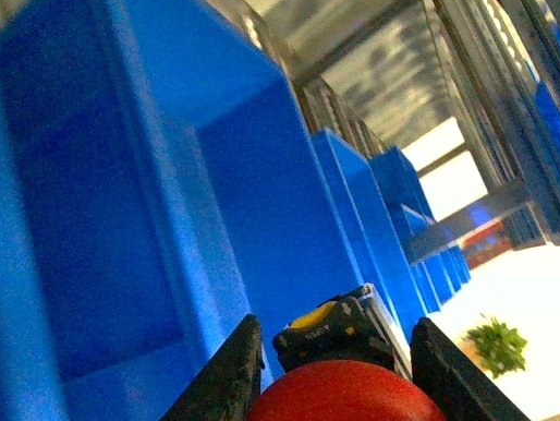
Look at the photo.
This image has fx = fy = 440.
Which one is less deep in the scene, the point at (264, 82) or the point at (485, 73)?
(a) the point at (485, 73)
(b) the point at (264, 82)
b
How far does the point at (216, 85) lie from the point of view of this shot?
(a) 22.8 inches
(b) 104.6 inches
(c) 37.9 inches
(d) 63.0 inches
a
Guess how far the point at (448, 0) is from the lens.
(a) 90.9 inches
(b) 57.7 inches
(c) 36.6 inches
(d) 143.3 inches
c
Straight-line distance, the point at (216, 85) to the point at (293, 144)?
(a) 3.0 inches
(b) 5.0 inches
b
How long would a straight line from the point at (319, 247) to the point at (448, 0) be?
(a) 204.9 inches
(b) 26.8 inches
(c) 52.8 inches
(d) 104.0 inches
b
